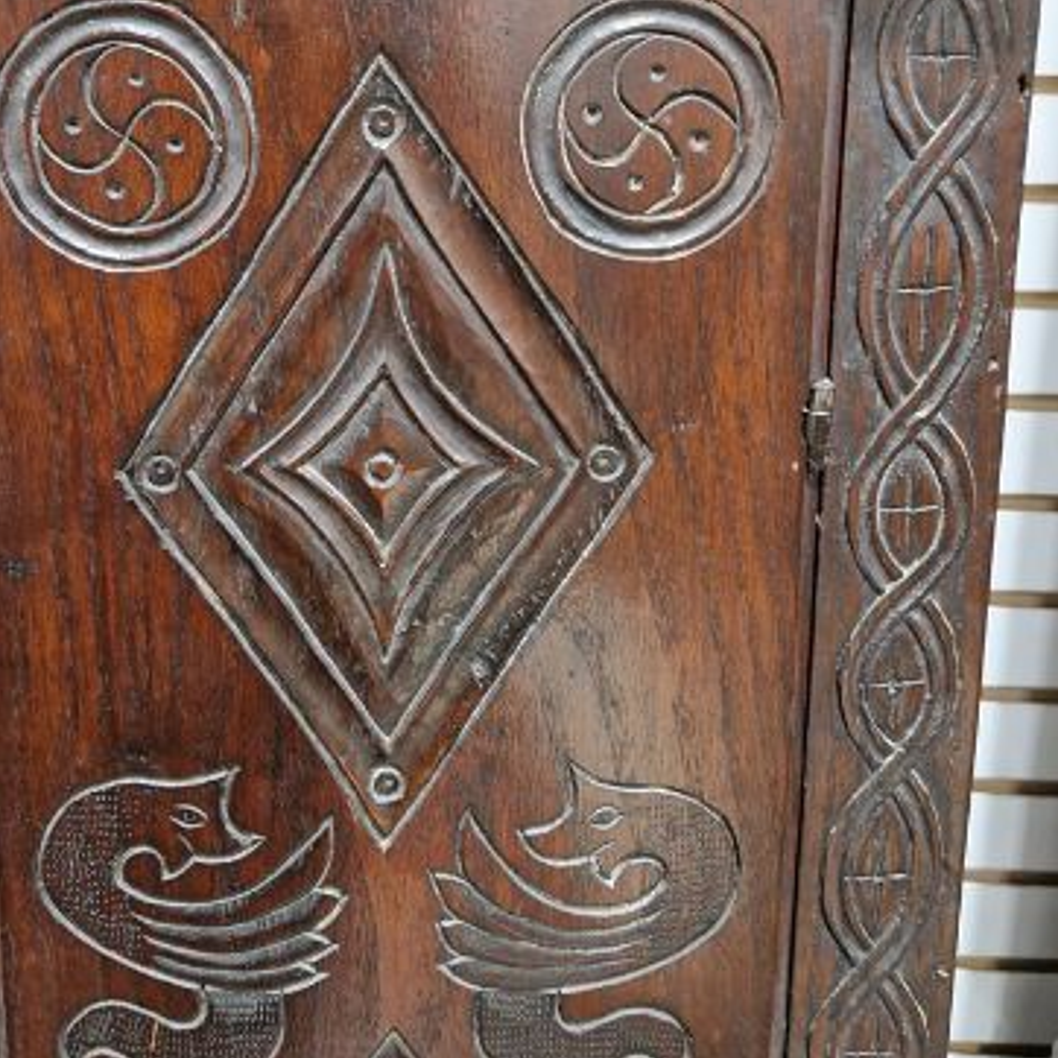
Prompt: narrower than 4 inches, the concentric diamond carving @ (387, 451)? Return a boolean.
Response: false

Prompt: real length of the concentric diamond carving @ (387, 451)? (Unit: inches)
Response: around 10 inches

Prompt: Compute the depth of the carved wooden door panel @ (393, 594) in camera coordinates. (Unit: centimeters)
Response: around 69 centimeters

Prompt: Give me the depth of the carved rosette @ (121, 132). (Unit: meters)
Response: around 0.66 meters

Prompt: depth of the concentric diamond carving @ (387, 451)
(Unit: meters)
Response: around 0.68 meters

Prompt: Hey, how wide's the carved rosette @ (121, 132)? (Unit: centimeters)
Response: around 9 centimeters

